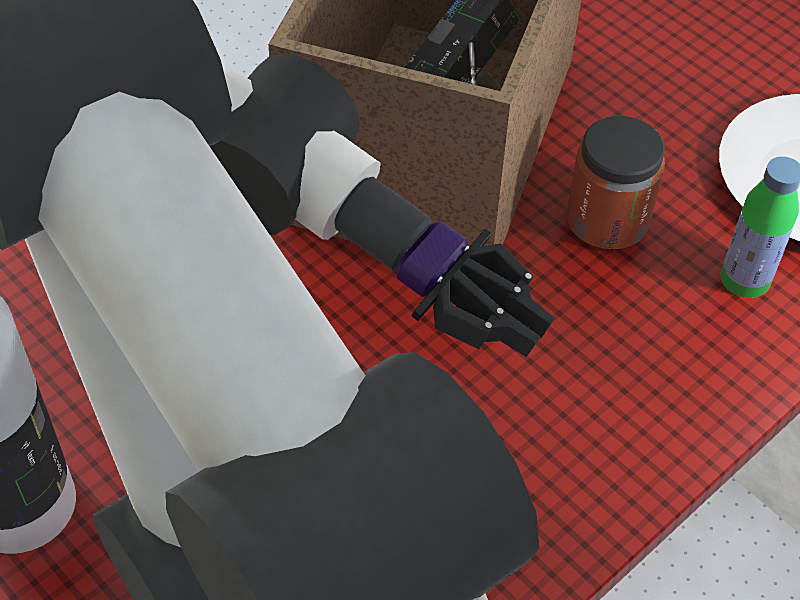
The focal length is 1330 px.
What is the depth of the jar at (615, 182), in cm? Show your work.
True size ≈ 11.9 cm
Endpoints: (603, 247), (629, 117)
Apparent size = √((629 - 603)² + (247 - 117)²) = 133 px
Depth = focal length · true size / apparent size = 1330 · 11.9 / 133 = 119.0 cm
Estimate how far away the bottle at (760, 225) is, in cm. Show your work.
True size ≈ 4.4 cm
Endpoints: (739, 217), (789, 236)
Apparent size = √((789 - 739)² + (236 - 217)²) = 53 px
Depth = focal length · true size / apparent size = 1330 · 4.4 / 53 = 110.4 cm
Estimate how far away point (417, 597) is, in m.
0.527
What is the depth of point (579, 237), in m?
1.221
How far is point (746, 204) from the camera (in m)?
1.123
